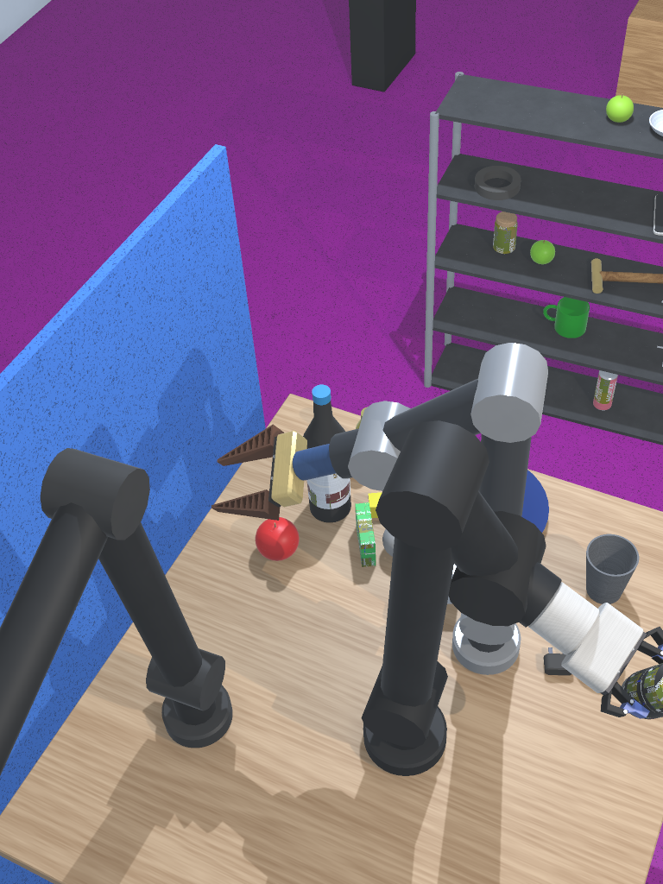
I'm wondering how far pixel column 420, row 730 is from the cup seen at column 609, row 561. 1.6 feet
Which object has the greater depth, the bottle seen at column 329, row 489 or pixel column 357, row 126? pixel column 357, row 126
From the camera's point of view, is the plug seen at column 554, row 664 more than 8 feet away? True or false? false
